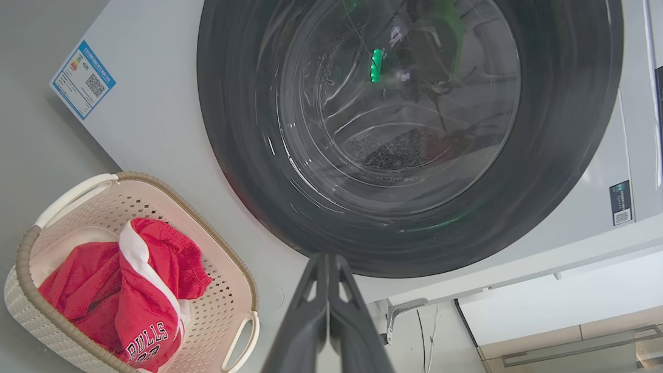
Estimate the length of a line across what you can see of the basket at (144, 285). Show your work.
True size ≈ 22.3 cm
Edges: (76, 365), (202, 219)
Size in pixels = √((202 - 76)² + (365 - 219)²) = 193 px
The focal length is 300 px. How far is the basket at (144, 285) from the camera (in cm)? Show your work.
Distance = focal length · true size / size in pixels = 300 · 22.3 / 193 = 34.7 cm
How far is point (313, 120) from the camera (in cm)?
41.8
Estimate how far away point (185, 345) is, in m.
0.460
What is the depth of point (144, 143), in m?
0.450
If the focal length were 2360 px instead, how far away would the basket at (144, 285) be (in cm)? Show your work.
Distance = focal length · true size / size in pixels = 2360 · 22.3 / 193 = 272.7 cm
